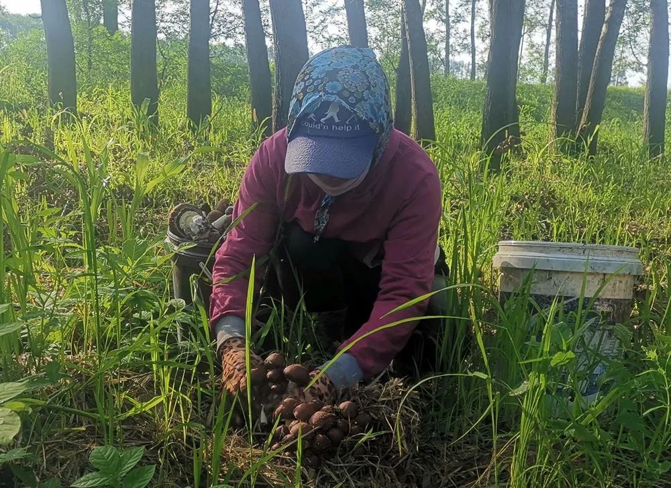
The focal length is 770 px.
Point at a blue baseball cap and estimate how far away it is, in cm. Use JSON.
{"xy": [331, 142], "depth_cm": 141.5}
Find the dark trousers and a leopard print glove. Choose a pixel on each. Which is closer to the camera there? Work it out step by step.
Dark trousers: pixel (344, 292), depth ≈ 176.2 cm
Leopard print glove: pixel (235, 364), depth ≈ 139.3 cm
Depths: 139.3 < 176.2
Closer: leopard print glove
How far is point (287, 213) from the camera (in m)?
1.658
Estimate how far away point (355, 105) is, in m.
1.438
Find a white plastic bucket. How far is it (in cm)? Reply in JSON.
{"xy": [570, 285], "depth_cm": 157.9}
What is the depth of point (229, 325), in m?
1.499
